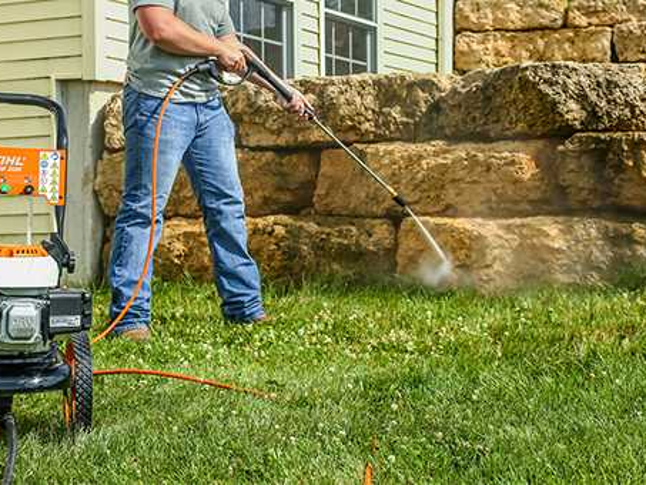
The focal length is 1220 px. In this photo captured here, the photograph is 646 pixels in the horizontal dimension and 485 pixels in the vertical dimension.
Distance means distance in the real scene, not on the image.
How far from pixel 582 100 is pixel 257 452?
13.1ft

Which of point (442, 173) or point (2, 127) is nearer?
point (442, 173)

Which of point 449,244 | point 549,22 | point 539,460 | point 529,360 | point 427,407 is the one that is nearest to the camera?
point 539,460

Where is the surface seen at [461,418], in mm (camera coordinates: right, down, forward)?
(412, 525, 3640)

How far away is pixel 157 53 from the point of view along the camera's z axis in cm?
555

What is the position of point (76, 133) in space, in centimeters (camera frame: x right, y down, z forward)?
(-166, -74, 819)

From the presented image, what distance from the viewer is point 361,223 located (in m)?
7.29

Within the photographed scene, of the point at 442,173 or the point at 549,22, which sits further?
the point at 549,22

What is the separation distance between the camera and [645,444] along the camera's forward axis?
10.8 ft

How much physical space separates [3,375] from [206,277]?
448cm

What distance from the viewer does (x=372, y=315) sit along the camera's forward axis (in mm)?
5989

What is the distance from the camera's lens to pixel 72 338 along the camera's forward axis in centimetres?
362

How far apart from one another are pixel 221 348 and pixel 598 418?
1990 millimetres

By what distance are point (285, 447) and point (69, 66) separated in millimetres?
5323

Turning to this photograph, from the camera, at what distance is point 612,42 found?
10062mm

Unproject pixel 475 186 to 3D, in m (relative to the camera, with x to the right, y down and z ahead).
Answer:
(0.87, -0.32, 6.94)

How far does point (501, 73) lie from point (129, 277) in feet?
8.56

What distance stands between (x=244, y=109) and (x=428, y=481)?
16.3 ft

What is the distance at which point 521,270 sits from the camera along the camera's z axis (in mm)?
6737

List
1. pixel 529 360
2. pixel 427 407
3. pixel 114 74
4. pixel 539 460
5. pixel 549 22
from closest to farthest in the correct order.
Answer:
pixel 539 460, pixel 427 407, pixel 529 360, pixel 114 74, pixel 549 22

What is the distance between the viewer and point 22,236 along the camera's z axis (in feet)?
27.9

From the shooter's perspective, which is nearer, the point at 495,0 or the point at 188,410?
the point at 188,410

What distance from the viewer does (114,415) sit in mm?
3807
